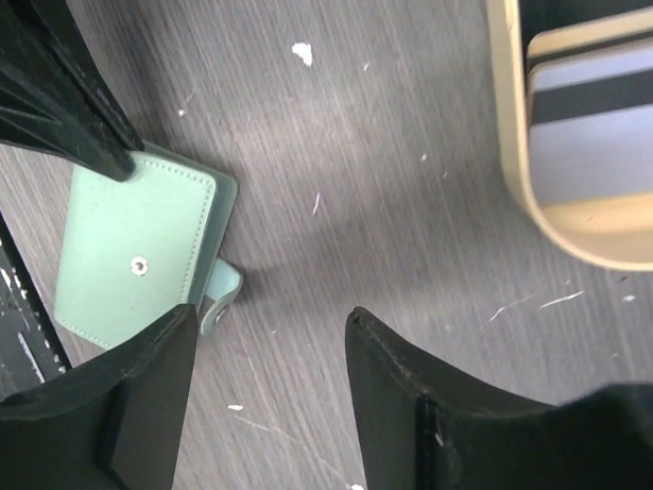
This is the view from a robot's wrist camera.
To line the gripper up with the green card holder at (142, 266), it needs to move 6 centimeters left.
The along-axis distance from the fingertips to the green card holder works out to 6 centimeters.
